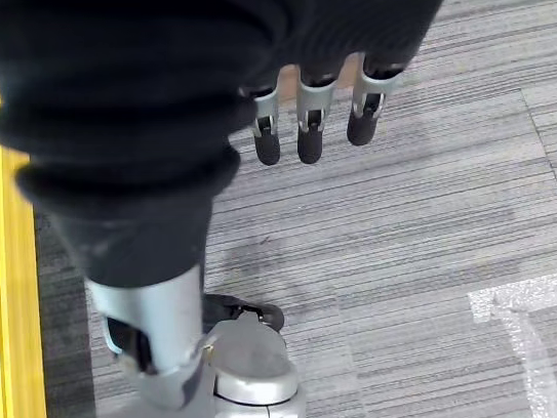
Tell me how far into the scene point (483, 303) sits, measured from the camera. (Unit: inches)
That's 23.7 in.

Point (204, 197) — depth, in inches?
Estimated at 2.6 in.

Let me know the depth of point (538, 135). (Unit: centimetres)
Roughly 67.8 cm.

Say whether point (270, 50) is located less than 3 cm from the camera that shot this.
no

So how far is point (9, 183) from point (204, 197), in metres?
They're about 0.523 m apart.

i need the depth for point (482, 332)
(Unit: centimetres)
58.8 cm from the camera.

